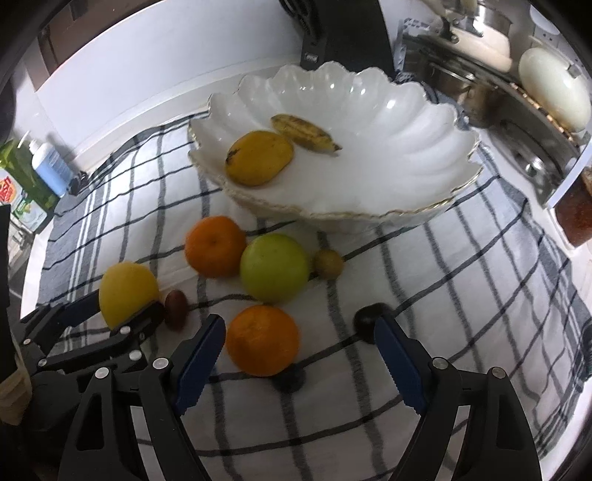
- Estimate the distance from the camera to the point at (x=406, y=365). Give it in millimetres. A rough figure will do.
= 73
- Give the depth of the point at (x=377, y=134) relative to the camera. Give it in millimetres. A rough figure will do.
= 244
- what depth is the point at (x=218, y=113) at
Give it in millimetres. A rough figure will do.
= 209
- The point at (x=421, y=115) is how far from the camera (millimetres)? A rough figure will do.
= 215
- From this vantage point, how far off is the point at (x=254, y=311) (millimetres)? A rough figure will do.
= 132
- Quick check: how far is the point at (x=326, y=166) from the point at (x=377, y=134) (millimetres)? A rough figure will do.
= 96
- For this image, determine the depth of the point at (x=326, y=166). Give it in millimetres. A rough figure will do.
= 220
